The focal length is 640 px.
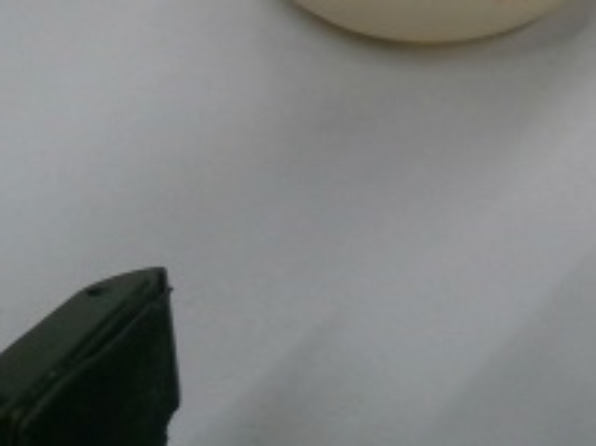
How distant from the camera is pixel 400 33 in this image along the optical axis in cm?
15.5

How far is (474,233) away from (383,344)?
0.032 meters

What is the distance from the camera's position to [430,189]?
0.472 feet

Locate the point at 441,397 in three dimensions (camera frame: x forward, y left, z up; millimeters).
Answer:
(118, -28, -34)

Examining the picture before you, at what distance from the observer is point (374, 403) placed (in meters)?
0.120

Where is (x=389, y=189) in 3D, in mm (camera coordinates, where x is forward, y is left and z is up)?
(145, -21, 8)

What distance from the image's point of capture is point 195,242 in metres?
0.146

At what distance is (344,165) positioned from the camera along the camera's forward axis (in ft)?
0.494

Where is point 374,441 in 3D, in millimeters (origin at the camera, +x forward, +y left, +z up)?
(116, -14, -41)

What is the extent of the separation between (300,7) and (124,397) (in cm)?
13.1

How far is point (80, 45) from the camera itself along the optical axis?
18.5 centimetres

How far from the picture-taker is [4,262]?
0.496ft

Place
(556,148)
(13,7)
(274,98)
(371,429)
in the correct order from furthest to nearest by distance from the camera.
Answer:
1. (13,7)
2. (274,98)
3. (556,148)
4. (371,429)

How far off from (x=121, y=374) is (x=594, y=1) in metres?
0.155

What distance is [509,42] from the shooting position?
16.4 centimetres

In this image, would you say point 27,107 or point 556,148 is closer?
point 556,148

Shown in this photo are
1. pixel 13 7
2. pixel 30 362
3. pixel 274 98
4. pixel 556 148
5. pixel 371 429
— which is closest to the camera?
pixel 30 362

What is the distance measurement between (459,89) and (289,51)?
0.047m

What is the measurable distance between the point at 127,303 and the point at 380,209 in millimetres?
72

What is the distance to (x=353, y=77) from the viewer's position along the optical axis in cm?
16.5

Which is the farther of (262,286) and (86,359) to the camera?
(262,286)

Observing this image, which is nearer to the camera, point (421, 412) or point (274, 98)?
point (421, 412)

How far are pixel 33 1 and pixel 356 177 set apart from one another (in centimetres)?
11.4
